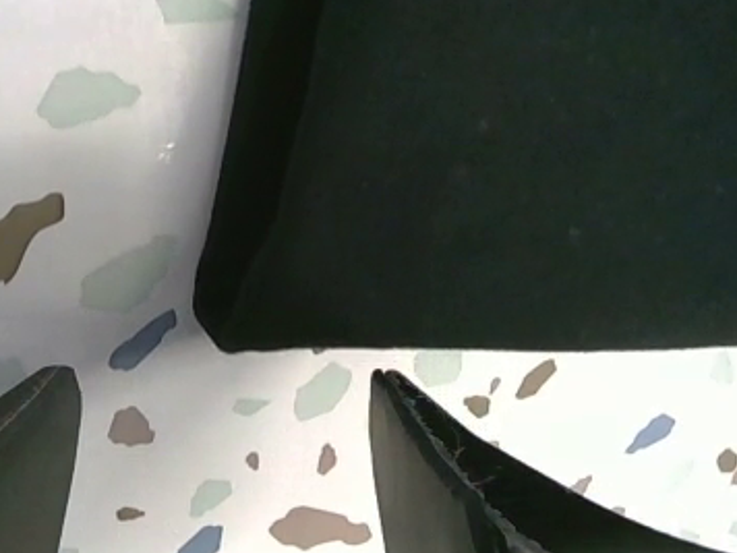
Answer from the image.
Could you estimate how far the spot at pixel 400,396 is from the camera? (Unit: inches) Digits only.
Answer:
5.0
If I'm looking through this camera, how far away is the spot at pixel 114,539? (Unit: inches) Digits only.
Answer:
6.7
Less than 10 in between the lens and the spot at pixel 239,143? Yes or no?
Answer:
yes
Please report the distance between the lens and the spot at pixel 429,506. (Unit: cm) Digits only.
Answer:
10.1
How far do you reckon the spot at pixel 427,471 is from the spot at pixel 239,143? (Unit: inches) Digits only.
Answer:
2.9
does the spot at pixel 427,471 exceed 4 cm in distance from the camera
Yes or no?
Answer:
yes
